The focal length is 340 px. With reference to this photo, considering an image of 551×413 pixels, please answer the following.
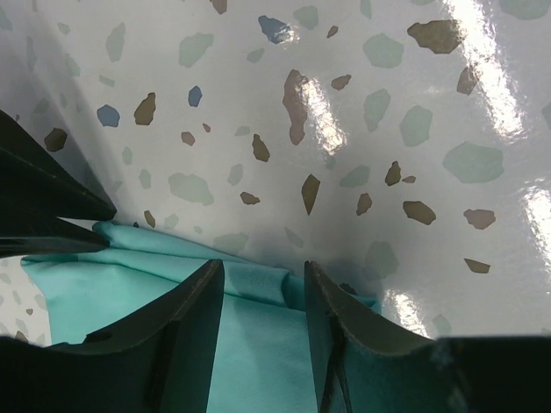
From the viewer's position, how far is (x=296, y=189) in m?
0.159

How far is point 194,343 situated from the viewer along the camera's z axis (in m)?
0.092

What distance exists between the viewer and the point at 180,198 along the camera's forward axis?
7.25 inches

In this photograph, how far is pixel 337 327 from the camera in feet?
0.254

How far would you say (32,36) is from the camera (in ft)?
0.639

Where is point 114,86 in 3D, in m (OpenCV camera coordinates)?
(-0.086, -0.064, 0.183)

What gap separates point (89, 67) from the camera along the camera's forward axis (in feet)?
0.608

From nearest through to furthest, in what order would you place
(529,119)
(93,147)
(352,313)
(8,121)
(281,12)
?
(352,313), (529,119), (281,12), (8,121), (93,147)

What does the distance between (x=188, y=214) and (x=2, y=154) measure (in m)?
0.087

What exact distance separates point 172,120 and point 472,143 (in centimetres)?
13.7

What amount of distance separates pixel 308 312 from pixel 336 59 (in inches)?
3.98

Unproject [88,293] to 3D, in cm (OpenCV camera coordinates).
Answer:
(-11.3, 5.3, 20.7)

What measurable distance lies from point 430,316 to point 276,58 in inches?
5.23

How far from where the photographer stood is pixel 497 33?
119 millimetres

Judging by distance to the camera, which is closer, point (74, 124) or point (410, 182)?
point (410, 182)

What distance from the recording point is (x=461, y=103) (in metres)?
0.128

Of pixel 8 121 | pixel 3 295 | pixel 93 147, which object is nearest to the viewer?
pixel 8 121

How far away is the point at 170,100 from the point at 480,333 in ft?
0.591

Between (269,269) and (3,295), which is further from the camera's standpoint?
(3,295)

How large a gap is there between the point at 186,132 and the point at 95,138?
0.203ft

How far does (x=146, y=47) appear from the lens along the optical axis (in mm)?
170

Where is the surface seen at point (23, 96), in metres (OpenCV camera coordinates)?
(-0.152, -0.066, 0.208)
